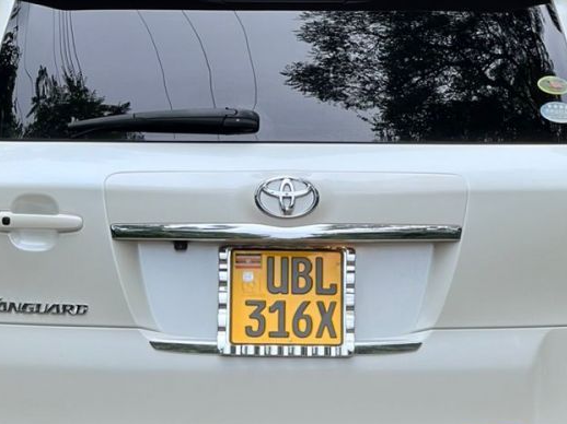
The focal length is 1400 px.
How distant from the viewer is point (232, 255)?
117 inches

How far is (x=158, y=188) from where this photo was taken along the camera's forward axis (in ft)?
9.76

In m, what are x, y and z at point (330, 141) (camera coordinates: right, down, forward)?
(0.10, -0.16, 3.08)

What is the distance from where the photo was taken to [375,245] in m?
3.00

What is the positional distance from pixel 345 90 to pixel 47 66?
68cm

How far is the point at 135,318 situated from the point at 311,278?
1.27 feet

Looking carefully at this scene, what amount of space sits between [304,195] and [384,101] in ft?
1.03

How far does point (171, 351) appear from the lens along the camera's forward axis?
9.72 ft

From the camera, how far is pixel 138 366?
2964 millimetres

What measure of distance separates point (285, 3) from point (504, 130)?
0.59 m

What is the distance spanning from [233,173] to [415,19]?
600 millimetres

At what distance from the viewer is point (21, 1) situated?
331 centimetres

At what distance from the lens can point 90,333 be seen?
2982mm

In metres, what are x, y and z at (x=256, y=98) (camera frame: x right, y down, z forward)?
(-0.06, -0.25, 3.11)

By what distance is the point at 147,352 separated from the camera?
297 centimetres

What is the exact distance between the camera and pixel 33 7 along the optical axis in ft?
10.8

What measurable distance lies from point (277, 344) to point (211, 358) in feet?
0.47

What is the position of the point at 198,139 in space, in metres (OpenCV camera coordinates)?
(-0.19, -0.16, 3.07)
